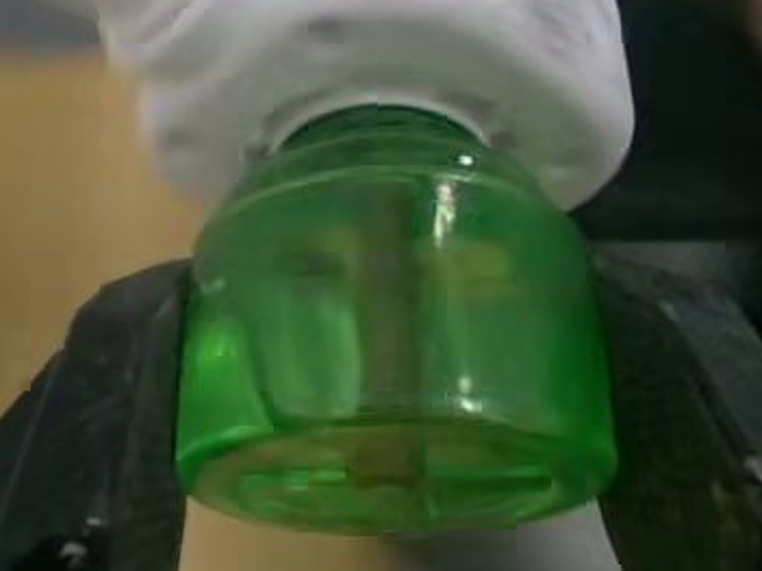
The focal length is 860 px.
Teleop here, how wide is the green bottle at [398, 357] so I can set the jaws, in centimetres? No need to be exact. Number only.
4

